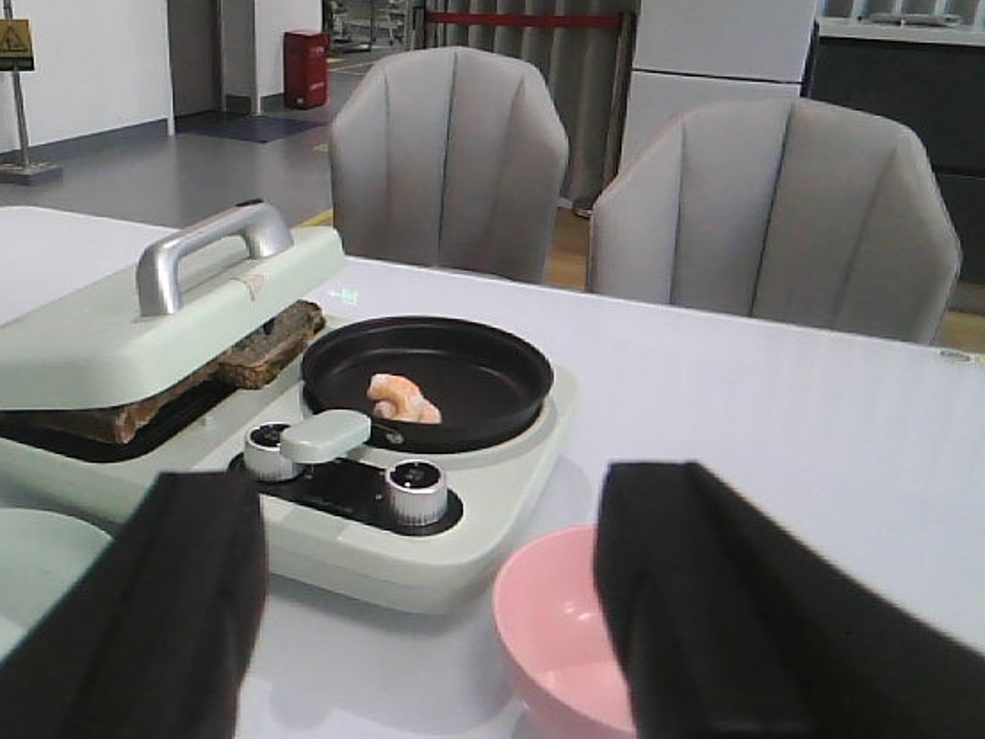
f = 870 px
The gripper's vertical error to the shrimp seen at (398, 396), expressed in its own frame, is 7.0 inches down.
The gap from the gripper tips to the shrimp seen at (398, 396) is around 16.5 inches.
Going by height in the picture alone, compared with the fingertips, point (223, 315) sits higher.
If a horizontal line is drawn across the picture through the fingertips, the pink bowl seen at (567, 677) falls below it.
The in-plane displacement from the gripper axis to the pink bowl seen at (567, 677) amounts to 2.7 inches to the right and 9.4 inches down.
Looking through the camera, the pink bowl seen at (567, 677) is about 16.0 inches away.
